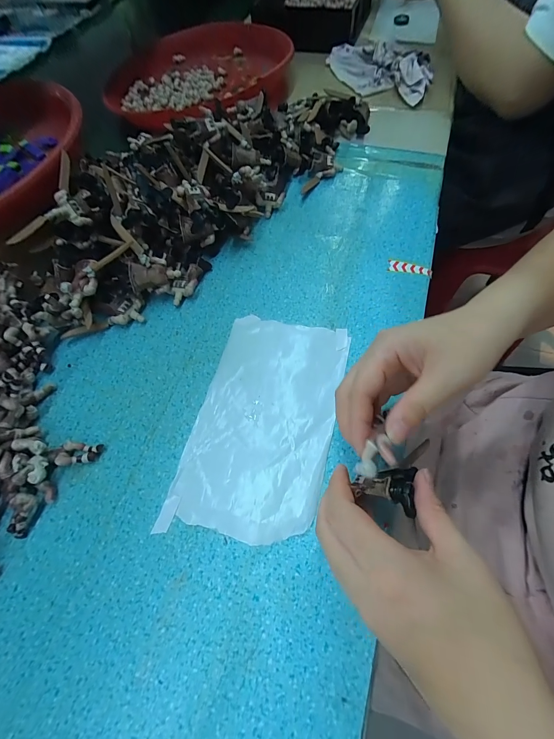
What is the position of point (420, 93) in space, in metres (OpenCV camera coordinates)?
(0.225, -0.430, 0.480)

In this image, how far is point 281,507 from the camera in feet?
0.807

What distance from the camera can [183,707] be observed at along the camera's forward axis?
20.3 cm

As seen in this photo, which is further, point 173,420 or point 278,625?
point 173,420

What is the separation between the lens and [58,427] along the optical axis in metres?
0.288

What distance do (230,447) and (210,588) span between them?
10.1cm

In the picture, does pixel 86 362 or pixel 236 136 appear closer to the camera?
pixel 86 362

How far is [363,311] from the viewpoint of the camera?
1.067 ft

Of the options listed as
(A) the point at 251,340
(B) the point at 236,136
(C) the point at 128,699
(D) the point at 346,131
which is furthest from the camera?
(D) the point at 346,131

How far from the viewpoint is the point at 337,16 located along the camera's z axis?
513 mm

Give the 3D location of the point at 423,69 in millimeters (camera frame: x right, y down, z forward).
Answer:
(230, -471, 483)

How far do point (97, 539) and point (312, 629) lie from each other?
0.565ft

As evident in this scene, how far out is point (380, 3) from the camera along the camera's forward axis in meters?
0.609

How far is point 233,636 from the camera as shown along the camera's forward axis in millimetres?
215

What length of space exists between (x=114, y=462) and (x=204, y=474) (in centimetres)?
8.1

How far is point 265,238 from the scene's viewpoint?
0.374 meters

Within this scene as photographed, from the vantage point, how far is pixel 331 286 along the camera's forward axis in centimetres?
33.9

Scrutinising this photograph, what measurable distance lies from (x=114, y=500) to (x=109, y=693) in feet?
0.386

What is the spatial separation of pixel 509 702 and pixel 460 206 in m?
0.707

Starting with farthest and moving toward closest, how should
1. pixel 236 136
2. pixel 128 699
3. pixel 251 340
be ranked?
pixel 236 136
pixel 251 340
pixel 128 699

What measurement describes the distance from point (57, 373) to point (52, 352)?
2.7 cm

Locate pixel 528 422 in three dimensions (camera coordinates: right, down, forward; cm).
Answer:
(25.7, 5.4, 31.8)

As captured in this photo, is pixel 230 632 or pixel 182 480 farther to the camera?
pixel 182 480
